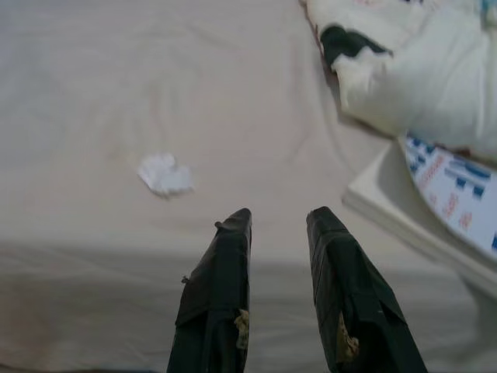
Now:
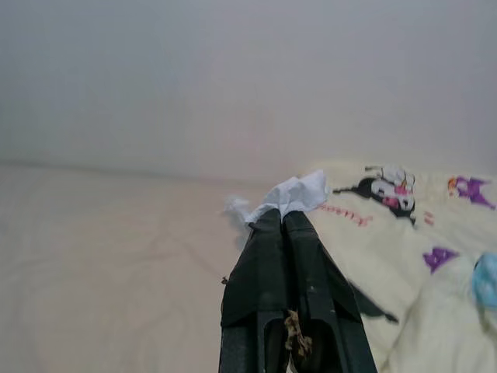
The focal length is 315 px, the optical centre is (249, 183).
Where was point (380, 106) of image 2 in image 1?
out of view
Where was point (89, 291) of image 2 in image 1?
[98, 54]
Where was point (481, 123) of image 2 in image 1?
out of view
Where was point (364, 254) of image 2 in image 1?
[370, 17]
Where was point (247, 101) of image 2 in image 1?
out of view
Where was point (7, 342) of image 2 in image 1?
[31, 82]
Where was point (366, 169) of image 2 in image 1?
out of view
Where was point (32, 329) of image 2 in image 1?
[51, 75]
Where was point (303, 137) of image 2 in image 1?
out of view
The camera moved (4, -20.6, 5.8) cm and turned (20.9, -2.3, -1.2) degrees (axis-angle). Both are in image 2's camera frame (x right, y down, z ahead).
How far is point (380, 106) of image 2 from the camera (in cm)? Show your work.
In image 1: out of view, so can't triangulate
Depth by eye ≈ 85.7 cm
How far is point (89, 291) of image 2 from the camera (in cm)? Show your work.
In image 1: (98, 54)
Lens distortion: small
With the camera's turn undone = (98, 54) rotated by (-20.9, 2.3, 1.2) degrees = (125, 174)
Parallax in y = 174 - 291 = -117 px
Pixels from centre = 174 - 183 = -9 px
Depth = (focal length × move down - pixels from centre × move ahead) / parallax = (315 × (-20.6) - (-9) × 5.8) / (-117) = (-6489 - (-52.2)) / (-117) = -6436.8 / (-117) = 55.0 cm
